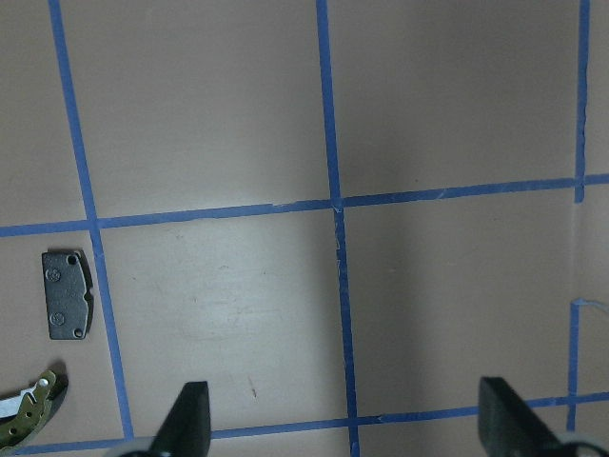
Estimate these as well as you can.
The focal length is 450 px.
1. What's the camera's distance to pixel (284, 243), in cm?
Somewhere near 45 cm.
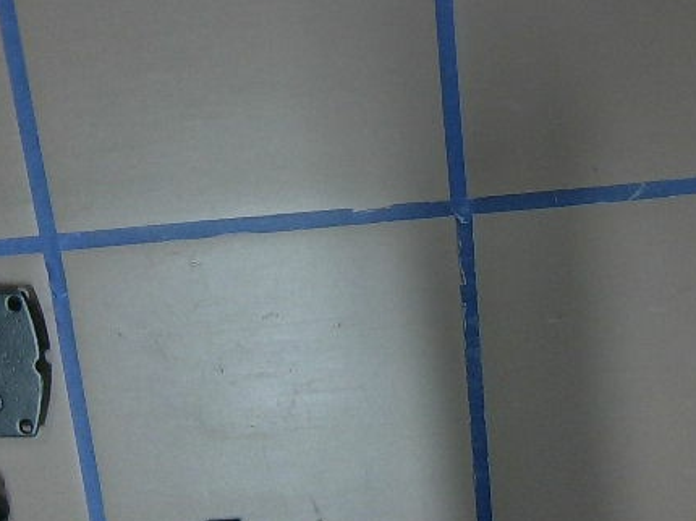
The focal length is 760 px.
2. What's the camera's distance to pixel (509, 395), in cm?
Somewhere near 46 cm.
